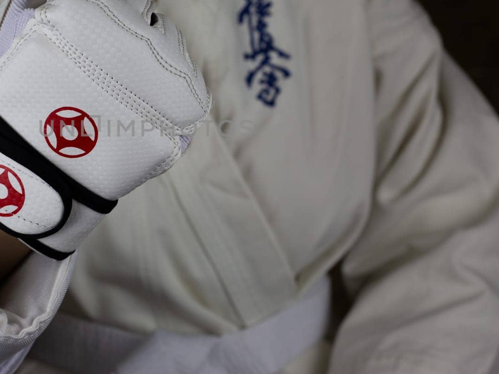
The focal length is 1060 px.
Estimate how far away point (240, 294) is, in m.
0.777
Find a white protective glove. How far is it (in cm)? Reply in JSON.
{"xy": [75, 103], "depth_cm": 54.9}
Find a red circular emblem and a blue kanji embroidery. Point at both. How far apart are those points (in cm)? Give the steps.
Red circular emblem: at (70, 132), depth ≈ 55.7 cm
Blue kanji embroidery: at (263, 49), depth ≈ 79.4 cm
Offset in the image plane ≈ 14.2 cm
Depth offset = 79.4 − 55.7 = 23.7 cm
Straight-line distance = √(offset in the image plane² + depth offset²) = √(14.2² + 23.7²) = 27.6 cm
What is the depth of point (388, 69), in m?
0.849
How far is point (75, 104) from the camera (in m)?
0.549
